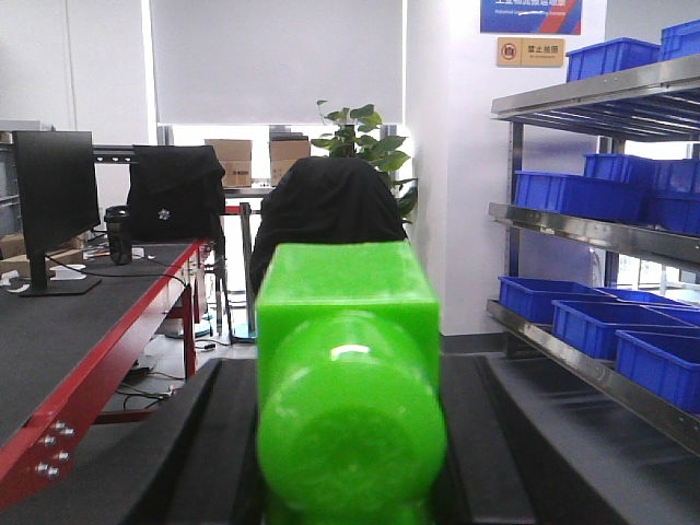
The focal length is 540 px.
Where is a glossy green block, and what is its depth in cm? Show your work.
Pixel: (351, 431)
Edges: (259, 384), (438, 383)
Span in pixels = sqrt((438 - 259)^2 + (384 - 383)^2) = 179 px
Physical span ≈ 2.9 cm
Depth = focal length * physical span / span in pixels = 540 * 2.9 / 179 = 8.7 cm
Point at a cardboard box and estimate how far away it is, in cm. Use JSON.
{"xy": [18, 263], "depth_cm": 167.7}
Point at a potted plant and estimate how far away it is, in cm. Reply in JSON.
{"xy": [351, 141], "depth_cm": 317.0}
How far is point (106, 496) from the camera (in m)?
0.068
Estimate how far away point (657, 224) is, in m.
2.239
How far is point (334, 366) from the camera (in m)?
0.081
